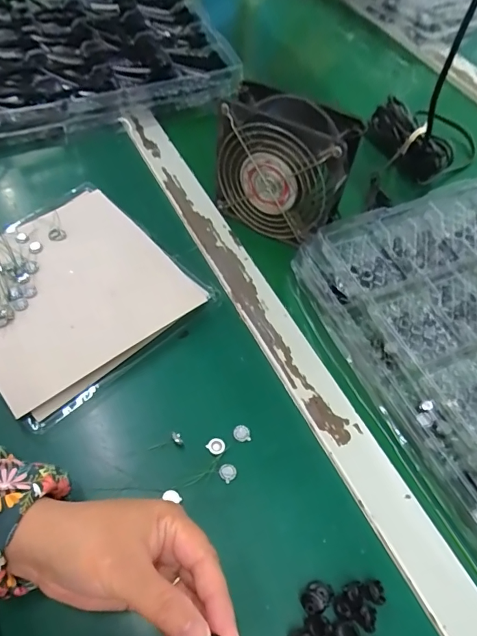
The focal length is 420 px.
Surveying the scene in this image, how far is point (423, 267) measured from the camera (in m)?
0.422

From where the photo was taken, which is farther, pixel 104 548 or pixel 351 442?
pixel 351 442

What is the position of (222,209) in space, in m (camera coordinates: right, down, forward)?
(-0.022, -0.115, 0.499)

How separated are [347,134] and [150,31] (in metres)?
0.387

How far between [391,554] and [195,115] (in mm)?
543

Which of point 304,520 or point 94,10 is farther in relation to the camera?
point 94,10

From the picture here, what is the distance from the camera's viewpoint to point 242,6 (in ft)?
3.799

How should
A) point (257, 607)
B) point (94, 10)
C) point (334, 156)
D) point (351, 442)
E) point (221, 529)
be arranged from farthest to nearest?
point (94, 10), point (334, 156), point (351, 442), point (221, 529), point (257, 607)

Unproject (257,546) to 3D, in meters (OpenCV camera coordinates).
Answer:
(0.014, 0.163, 0.283)

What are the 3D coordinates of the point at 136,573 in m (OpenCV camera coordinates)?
(-0.049, 0.125, 0.185)

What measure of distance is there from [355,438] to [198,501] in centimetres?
13.5

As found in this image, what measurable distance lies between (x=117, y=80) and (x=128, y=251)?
0.875ft

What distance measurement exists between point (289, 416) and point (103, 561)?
19.8 cm

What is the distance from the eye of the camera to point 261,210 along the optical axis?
466 millimetres

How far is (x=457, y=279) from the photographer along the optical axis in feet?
1.378

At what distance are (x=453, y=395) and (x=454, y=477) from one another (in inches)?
2.43

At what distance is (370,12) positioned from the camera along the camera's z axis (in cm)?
81.1

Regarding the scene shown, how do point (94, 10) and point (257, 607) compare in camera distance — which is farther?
point (94, 10)

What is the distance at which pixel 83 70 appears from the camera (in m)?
0.575

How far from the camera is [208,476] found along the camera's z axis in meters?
0.305

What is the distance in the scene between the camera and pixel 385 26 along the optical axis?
79.6 centimetres

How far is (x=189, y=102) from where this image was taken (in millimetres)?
582

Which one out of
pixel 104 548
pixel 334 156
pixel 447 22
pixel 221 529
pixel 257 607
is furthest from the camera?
pixel 447 22
